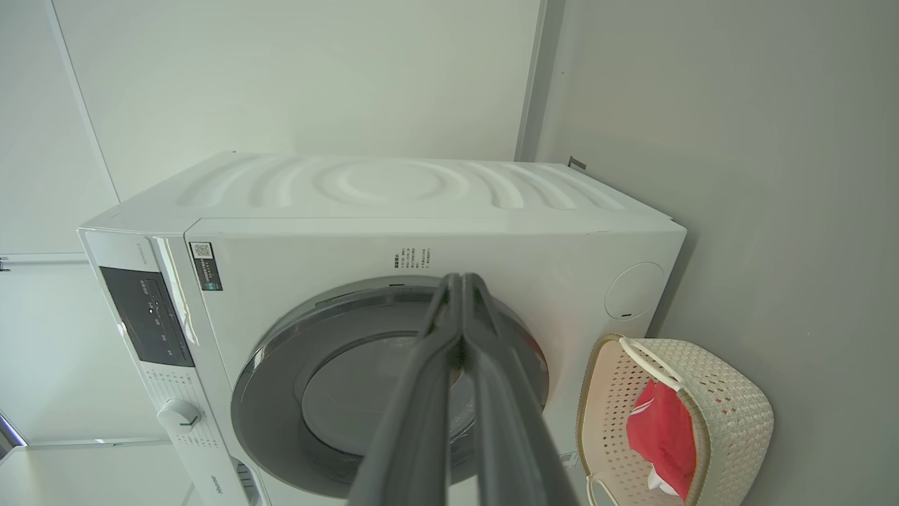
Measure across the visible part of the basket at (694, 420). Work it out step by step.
Actual size ≈ 26.8 cm
Endpoints: (579, 420), (772, 420)
Apparent size = 772 − 579 = 193 px
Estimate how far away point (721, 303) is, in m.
0.502
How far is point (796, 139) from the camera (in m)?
0.395
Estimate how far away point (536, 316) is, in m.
0.512
